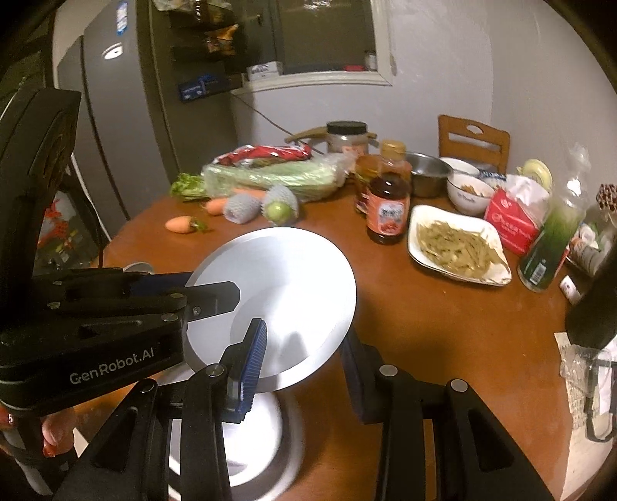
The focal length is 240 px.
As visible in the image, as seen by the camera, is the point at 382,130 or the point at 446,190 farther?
the point at 382,130

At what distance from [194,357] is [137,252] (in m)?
0.40

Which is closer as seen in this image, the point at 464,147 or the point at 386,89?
the point at 464,147

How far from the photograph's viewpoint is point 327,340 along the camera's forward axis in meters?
0.11

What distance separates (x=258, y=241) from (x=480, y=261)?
31.4 centimetres

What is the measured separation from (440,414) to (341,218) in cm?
37.8

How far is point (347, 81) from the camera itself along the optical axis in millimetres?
986

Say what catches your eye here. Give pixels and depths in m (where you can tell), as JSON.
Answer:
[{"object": "grey refrigerator", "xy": [115, 127]}, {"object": "brown sauce bottle", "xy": [387, 204], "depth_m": 0.302}]

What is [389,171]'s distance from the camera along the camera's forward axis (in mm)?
290

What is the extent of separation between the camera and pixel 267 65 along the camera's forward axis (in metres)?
0.98

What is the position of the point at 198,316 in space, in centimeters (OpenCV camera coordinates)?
(-5.7, 2.9, 11.6)

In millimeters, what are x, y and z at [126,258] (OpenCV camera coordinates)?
(-367, -11, 389)

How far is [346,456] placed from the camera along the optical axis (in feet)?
0.50

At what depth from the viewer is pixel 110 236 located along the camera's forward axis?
129.8 cm

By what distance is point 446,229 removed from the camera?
0.33m

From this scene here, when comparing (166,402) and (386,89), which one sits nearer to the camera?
(166,402)

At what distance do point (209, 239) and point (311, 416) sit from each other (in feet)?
1.09

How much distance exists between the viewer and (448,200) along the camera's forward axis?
0.44 metres
